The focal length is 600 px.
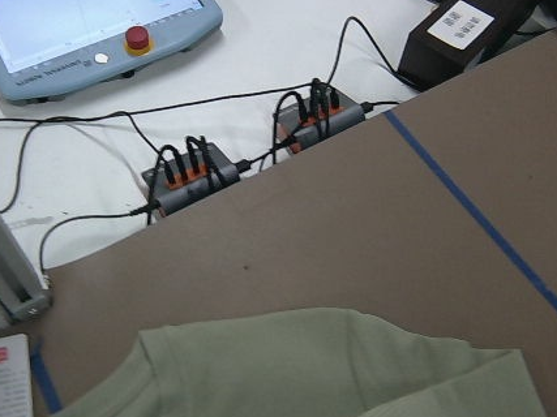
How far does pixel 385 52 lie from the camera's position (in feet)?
2.66

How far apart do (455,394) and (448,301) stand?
0.258 feet

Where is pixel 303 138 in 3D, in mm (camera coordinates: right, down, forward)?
(28, -80, 689)

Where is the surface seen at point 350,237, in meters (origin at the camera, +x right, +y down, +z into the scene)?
(0.064, 0.026, 0.546)

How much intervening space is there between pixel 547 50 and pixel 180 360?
525 millimetres

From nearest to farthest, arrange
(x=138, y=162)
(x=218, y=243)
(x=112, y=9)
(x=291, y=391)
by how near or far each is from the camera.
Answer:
(x=291, y=391)
(x=218, y=243)
(x=138, y=162)
(x=112, y=9)

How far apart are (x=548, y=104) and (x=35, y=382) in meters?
0.56

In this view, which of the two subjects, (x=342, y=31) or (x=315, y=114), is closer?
(x=315, y=114)

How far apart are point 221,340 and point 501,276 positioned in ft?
0.82

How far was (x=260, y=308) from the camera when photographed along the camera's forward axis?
1.660ft

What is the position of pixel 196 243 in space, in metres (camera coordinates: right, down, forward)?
(-0.073, 0.031, 0.532)

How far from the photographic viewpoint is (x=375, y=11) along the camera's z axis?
851 mm

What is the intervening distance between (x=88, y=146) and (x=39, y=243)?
5.22 inches

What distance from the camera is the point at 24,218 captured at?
65.1 cm

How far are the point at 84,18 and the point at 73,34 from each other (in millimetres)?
30

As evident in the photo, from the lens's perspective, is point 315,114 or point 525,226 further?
point 315,114

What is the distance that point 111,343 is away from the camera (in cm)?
48.1

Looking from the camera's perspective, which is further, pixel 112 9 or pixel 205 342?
pixel 112 9

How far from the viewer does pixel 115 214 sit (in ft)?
2.16

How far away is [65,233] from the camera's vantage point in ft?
2.11

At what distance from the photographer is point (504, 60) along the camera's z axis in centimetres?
67.1

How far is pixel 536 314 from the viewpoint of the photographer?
0.52 m

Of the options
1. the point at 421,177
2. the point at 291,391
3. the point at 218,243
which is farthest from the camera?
the point at 421,177
